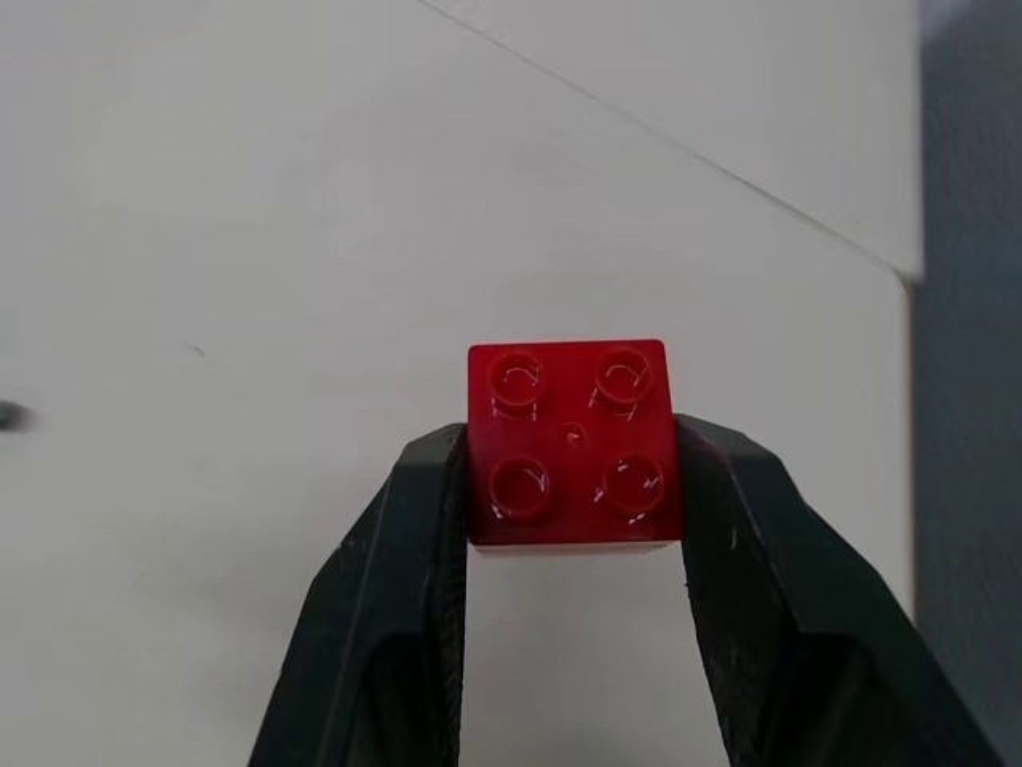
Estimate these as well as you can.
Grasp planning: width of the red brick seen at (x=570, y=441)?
The red brick seen at (x=570, y=441): about 3cm.
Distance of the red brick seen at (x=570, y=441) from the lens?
That's 9cm.
